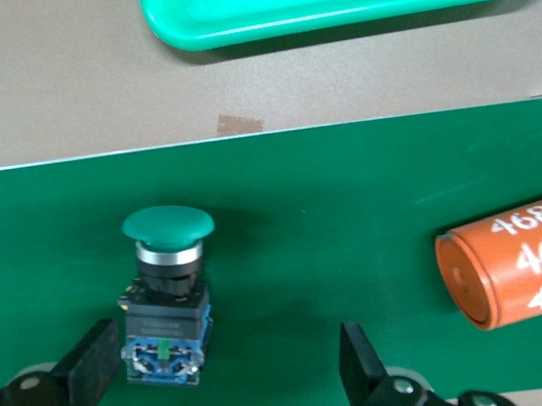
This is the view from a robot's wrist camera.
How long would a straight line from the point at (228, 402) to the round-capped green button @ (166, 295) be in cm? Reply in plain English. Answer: The round-capped green button @ (166, 295) lies at a distance from the point at (228, 402) of about 7.6 cm.
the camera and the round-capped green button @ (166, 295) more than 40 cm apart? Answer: No
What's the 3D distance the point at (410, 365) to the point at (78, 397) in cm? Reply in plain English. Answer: A straight line from the point at (410, 365) to the point at (78, 397) would be 15.6 cm long.
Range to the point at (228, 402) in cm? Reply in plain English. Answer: Relative to the camera, the point at (228, 402) sits at a depth of 19.7 cm.
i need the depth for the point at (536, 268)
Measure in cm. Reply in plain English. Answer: The point at (536, 268) is at a depth of 15.9 cm.
